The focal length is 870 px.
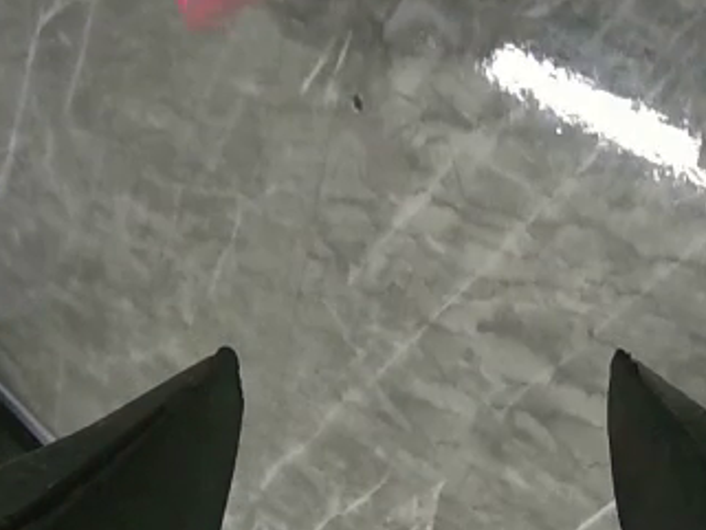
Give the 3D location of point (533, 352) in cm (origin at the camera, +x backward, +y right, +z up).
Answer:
(-24.6, 5.2, -2.5)

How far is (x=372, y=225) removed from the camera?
27.5 centimetres

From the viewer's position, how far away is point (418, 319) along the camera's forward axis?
27.3 centimetres

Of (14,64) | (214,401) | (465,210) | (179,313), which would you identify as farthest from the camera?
(14,64)

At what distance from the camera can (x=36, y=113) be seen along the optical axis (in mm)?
396

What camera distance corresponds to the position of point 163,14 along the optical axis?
316 mm

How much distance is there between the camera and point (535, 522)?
0.26 meters

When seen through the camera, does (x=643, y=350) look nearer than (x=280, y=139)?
Yes

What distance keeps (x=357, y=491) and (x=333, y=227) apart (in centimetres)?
10.0

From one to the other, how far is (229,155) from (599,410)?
0.16 metres

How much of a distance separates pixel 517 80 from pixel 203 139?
0.450ft

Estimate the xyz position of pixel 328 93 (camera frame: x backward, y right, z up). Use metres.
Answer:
(-0.272, -0.007, 0.053)

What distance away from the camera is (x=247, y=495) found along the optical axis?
1.209ft

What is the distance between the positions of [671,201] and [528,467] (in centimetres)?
9.7

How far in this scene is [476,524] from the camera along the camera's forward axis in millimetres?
281

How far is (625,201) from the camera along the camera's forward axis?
0.21m

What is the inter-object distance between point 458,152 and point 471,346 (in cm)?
5.9

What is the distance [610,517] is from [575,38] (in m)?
0.14

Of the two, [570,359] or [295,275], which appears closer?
[570,359]

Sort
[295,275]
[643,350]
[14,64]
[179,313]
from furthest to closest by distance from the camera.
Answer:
[14,64]
[179,313]
[295,275]
[643,350]

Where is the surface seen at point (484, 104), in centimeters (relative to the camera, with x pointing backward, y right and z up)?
(-23.3, 3.6, 4.4)

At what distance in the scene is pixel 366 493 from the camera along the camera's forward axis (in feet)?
1.03

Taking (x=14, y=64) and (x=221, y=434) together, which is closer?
(x=221, y=434)
